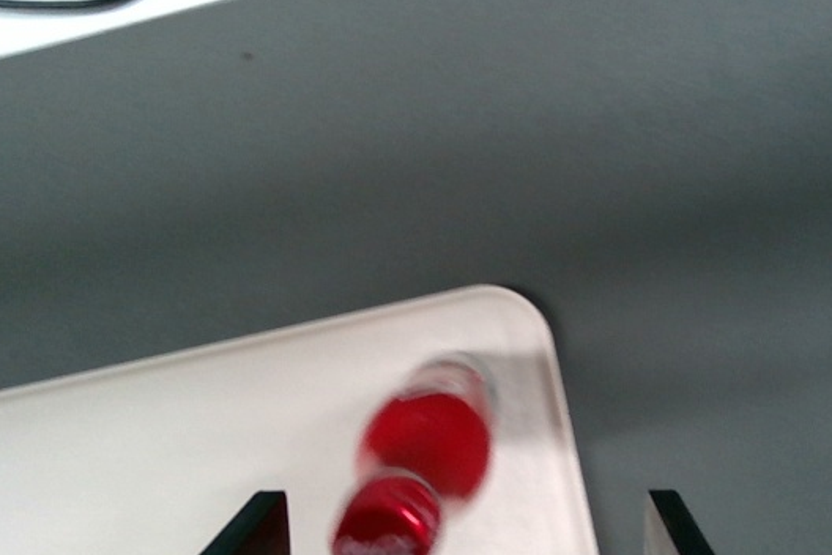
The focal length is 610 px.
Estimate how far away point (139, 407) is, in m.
0.335
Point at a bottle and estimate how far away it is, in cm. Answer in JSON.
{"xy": [405, 491], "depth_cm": 17.6}
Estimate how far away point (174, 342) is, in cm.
33.4
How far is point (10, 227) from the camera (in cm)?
33.2
